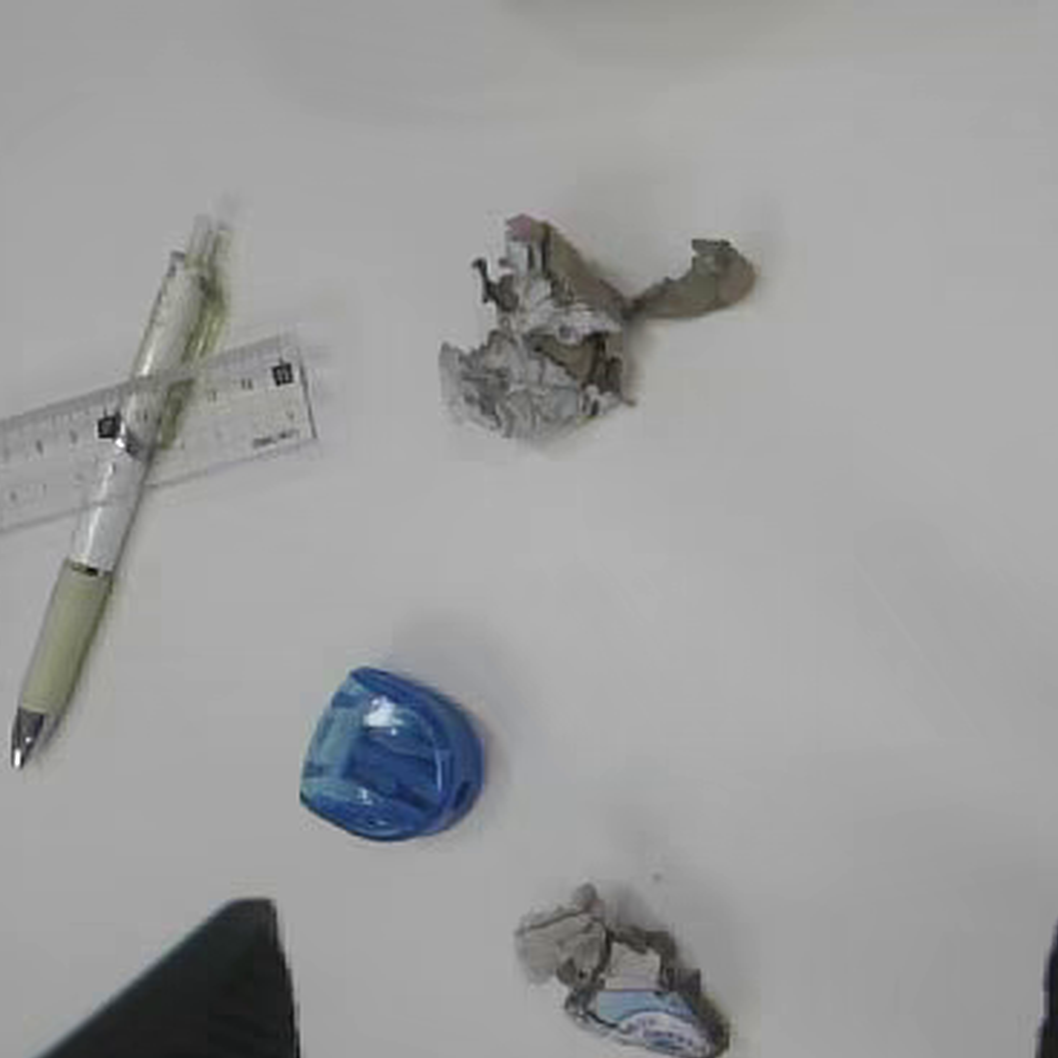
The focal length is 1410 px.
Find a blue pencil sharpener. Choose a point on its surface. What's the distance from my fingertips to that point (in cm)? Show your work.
Where the fingertips would meet: at (661, 933), depth: about 12.1 cm
Blue pencil sharpener: at (396, 756), depth: about 33.1 cm
Ahead = object depth - fingertip depth = 33.1 - 12.1 = 21.0 cm
Right of the fingertips: about -6.4 cm
Down from the fingertips: about 0.3 cm
Total distance = sqrt(ahead^2 + right^2 + down^2) = sqrt(21.0^2 + (-6.4)^2 + 0.3^2) = 22.0 cm
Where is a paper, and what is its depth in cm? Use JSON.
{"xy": [543, 373], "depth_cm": 33.4}
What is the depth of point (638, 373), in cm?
33.8
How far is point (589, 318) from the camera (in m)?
0.325
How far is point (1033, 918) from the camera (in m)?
0.307
